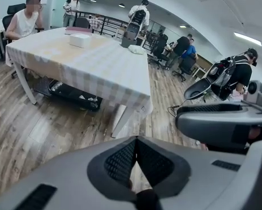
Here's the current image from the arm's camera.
Q1. Which of point (172, 76) and point (68, 52) is at the greater distance from the camera?
A1. point (172, 76)

Q2. Check which of point (116, 129) and point (176, 54) is farther from the camera.
A2. point (176, 54)

Q3. What's the camera's distance to point (163, 19)?
A3. approx. 3.01m

Q4. Say the depth of point (151, 167).
A4. approx. 0.08m

